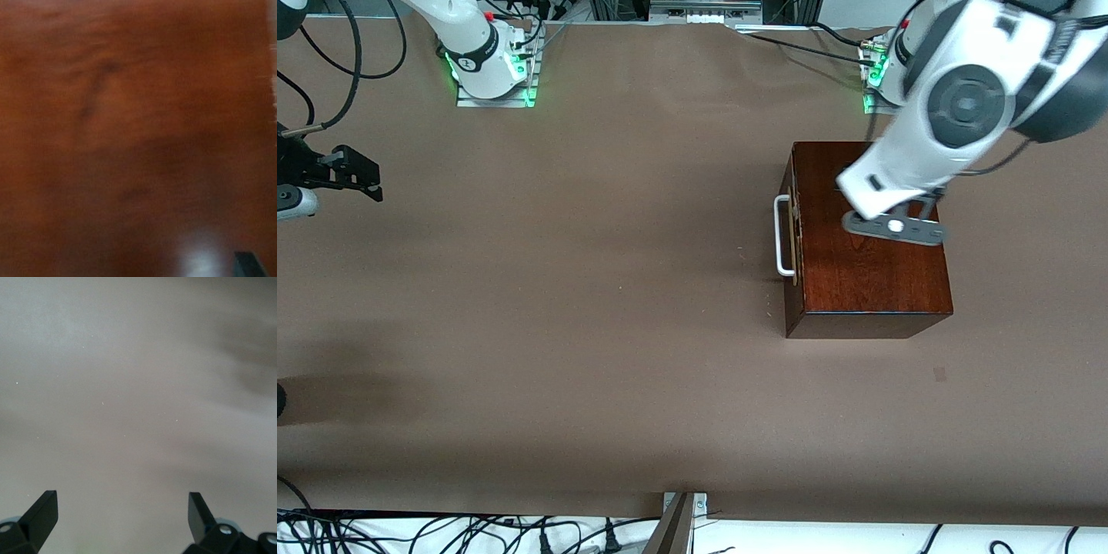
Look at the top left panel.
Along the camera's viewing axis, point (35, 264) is 13 in out.
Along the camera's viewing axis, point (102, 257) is 13 in out.
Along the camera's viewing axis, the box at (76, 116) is 11 in out.
